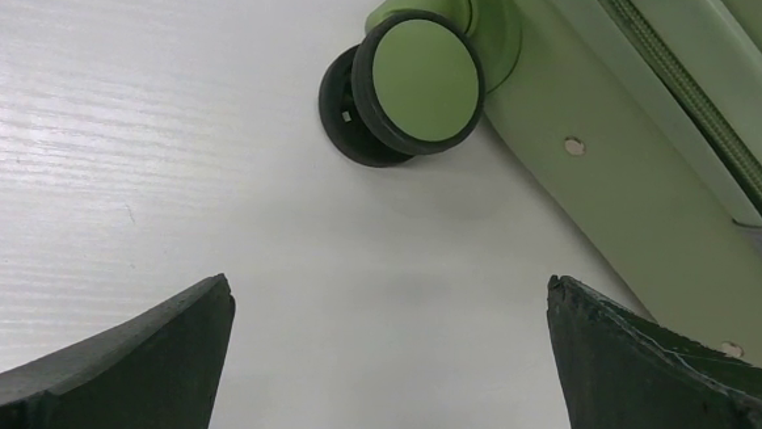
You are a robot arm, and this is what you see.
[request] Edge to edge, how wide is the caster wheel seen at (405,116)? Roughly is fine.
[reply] 7 cm
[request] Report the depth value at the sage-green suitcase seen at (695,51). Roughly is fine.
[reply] 16 cm
